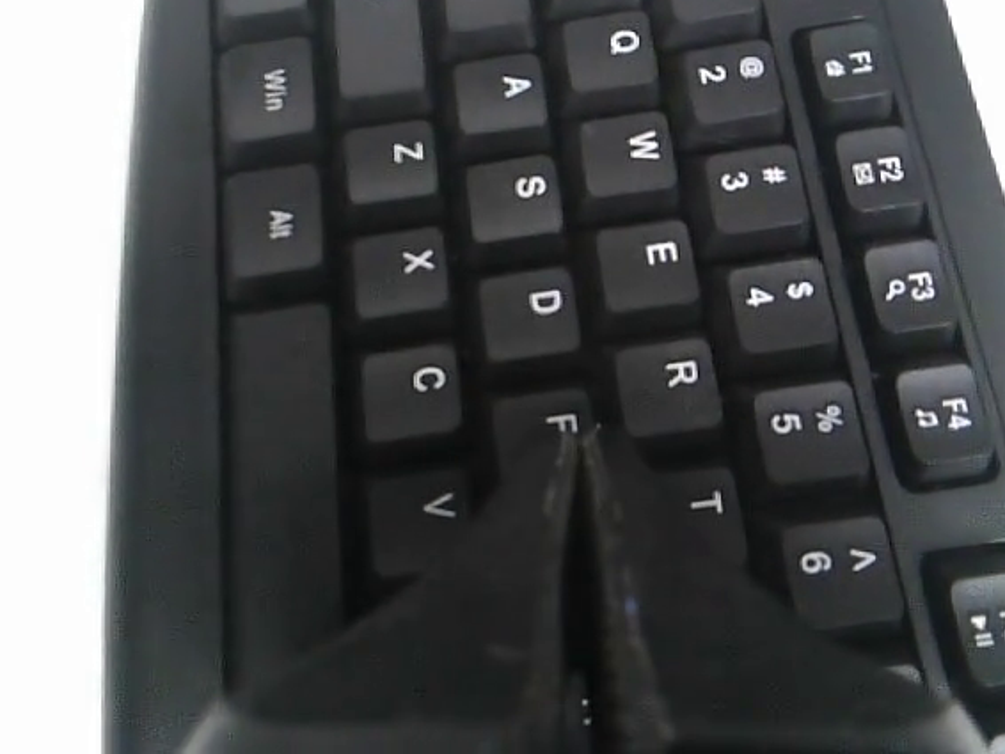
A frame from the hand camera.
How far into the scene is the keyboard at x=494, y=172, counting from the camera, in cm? 13.9 cm
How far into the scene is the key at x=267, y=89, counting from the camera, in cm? 14.7 cm
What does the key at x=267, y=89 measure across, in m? 0.017 m
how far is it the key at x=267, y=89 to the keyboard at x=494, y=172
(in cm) 4.2 cm
